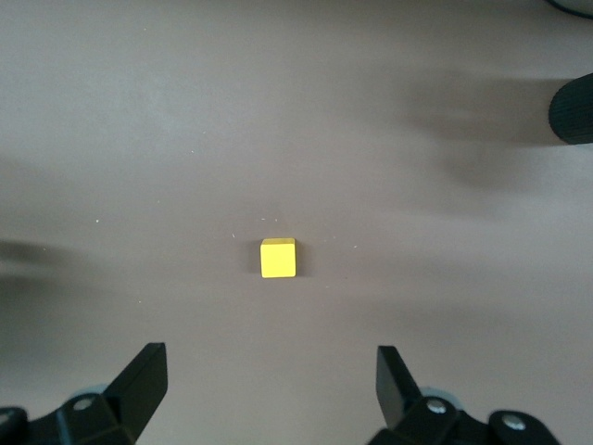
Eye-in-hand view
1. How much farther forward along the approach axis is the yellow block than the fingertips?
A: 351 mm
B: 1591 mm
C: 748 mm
A
